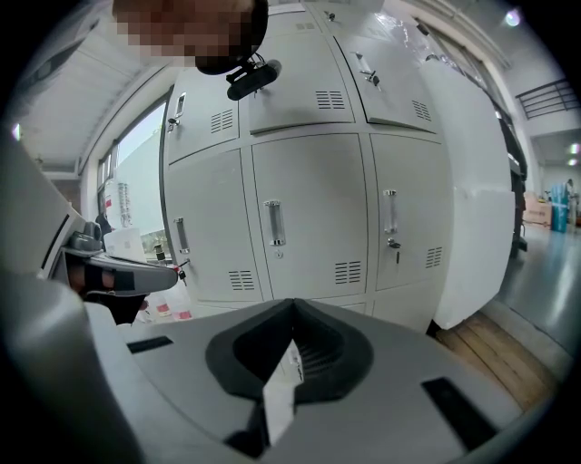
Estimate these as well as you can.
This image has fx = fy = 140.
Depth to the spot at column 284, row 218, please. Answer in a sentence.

The depth is 13 inches.

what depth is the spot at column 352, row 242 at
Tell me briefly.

Roughly 13 inches from the viewpoint.

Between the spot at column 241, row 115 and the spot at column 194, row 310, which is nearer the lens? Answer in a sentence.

The spot at column 241, row 115 is in front.

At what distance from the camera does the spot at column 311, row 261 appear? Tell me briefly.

13 inches from the camera.

